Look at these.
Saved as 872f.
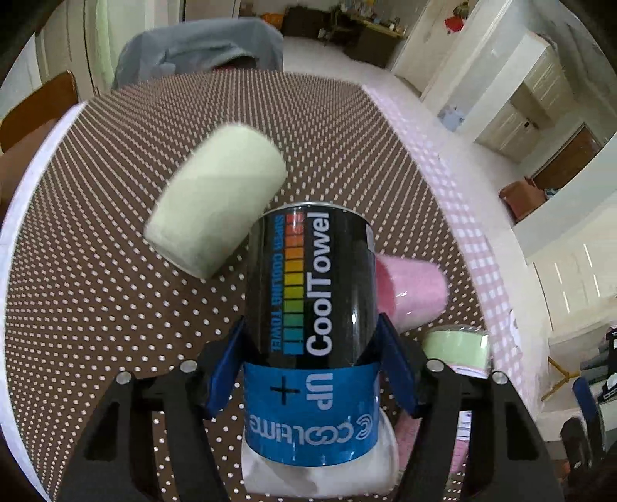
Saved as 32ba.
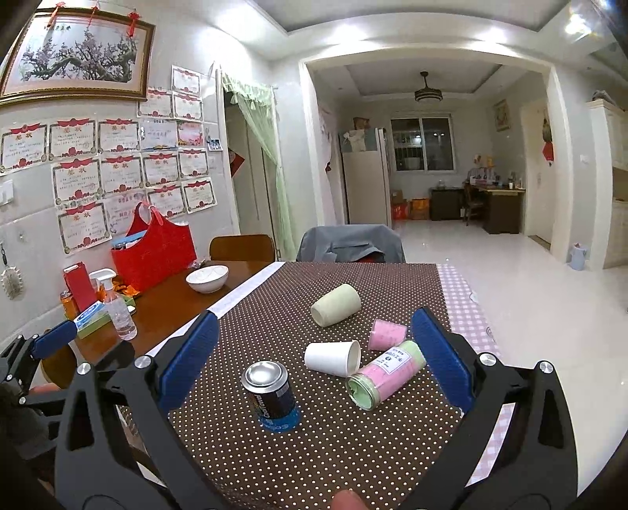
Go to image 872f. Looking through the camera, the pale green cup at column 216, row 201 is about 142 mm away.
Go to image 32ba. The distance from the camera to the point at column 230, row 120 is 2346 mm.
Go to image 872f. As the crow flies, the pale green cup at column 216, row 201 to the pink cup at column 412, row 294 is 145 mm.
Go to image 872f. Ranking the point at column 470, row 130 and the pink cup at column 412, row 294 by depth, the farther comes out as the point at column 470, row 130.
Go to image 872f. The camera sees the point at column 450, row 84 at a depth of 1928 mm.
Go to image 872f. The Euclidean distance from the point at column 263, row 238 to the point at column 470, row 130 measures 3655 mm.
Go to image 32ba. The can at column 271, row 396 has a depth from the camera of 266 mm.
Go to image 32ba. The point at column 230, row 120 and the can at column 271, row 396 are 2764 mm apart.
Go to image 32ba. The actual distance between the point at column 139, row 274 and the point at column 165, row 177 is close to 634 mm.
